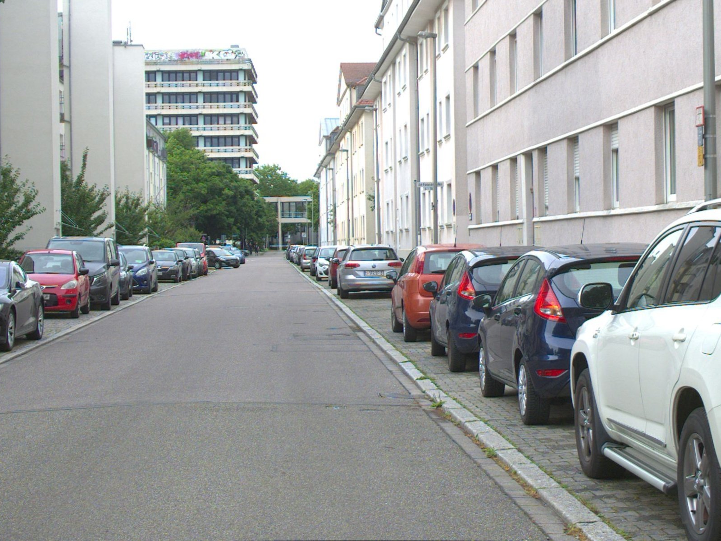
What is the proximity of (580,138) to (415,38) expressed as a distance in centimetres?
3460

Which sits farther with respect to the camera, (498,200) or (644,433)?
(498,200)

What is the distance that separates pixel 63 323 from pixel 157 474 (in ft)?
71.1

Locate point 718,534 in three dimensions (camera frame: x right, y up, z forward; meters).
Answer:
(1.66, -1.22, 7.18)

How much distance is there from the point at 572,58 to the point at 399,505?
23.2m

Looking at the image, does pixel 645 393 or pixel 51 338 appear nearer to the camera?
pixel 645 393

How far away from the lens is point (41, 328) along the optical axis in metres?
26.1

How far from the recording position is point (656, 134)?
24362 mm

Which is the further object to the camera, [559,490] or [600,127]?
[600,127]

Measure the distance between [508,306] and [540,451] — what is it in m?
3.65

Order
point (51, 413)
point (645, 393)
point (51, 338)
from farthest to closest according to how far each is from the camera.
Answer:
point (51, 338) → point (51, 413) → point (645, 393)

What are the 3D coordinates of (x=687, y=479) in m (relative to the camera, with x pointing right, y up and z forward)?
(1.69, -1.07, 7.97)

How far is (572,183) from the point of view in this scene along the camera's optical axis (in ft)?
103

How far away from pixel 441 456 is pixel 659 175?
13776mm

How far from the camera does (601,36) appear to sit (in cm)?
2845

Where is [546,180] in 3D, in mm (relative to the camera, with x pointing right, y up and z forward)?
(4353, 2087, 36033)

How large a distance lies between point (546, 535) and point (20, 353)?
1611cm

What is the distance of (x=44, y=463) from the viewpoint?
11034 millimetres

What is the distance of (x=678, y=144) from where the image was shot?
23.5 metres

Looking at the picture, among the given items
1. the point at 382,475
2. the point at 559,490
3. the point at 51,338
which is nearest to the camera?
the point at 559,490

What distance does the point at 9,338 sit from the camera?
2390cm

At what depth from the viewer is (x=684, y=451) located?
7.59 meters

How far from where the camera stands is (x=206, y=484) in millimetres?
10003
